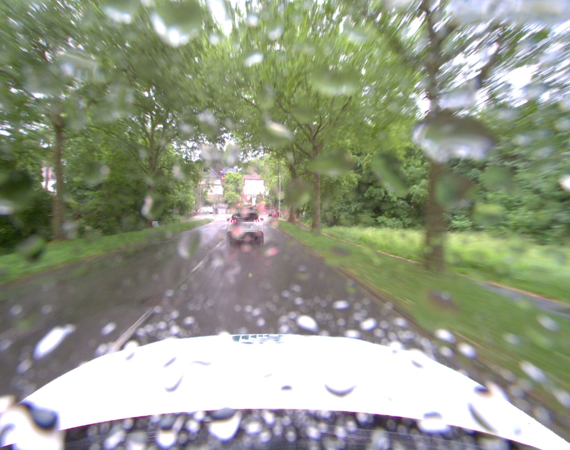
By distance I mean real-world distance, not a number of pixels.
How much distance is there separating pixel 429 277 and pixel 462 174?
37808 mm

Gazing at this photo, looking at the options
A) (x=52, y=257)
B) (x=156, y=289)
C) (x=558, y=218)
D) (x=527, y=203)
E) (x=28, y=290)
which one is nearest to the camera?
(x=156, y=289)

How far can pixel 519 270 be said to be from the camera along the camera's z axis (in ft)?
46.2

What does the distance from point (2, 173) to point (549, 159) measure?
4171 centimetres

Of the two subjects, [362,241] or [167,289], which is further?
[362,241]

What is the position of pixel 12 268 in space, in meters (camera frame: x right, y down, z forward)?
(-6.46, 1.01, 7.08)

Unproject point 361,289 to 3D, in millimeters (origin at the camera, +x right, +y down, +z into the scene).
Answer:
(1419, 1216, 6503)

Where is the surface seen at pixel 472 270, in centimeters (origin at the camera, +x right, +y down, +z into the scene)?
(835, 200, 1584)

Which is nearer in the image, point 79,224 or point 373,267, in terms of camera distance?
point 373,267

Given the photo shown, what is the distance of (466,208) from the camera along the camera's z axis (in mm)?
36891

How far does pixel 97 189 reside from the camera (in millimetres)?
37325

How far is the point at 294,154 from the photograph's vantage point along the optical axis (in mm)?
36174

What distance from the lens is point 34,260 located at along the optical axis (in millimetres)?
8227

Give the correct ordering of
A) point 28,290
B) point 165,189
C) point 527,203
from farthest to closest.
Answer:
point 165,189, point 527,203, point 28,290

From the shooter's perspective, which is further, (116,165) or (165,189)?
(165,189)

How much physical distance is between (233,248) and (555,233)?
22.5 m

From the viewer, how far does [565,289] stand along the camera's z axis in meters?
11.8

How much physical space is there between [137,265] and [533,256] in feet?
60.1

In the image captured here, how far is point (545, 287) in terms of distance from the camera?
12231 mm

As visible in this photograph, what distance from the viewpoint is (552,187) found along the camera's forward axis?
26555 millimetres

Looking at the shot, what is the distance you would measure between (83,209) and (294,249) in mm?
27783

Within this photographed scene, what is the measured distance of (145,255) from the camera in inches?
429

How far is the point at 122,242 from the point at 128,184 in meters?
23.6
